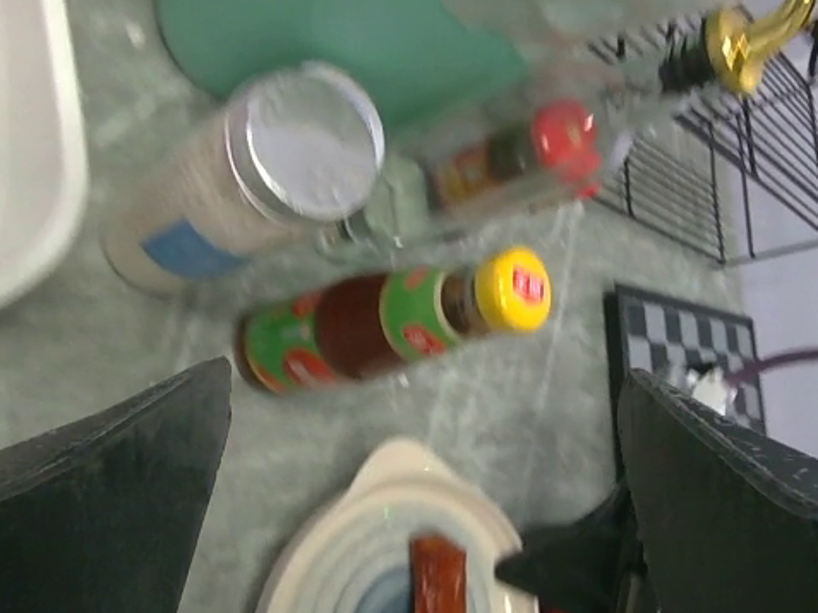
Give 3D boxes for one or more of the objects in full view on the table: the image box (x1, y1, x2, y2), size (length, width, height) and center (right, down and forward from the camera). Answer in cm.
metal can: [101, 64, 384, 294], [6.4, 5.5, 15.1], [-8.3, -4.8, 30.4] cm
brown sauce bottle: [235, 247, 550, 393], [4.4, 3.5, 19.1], [-2.3, 1.2, 31.6] cm

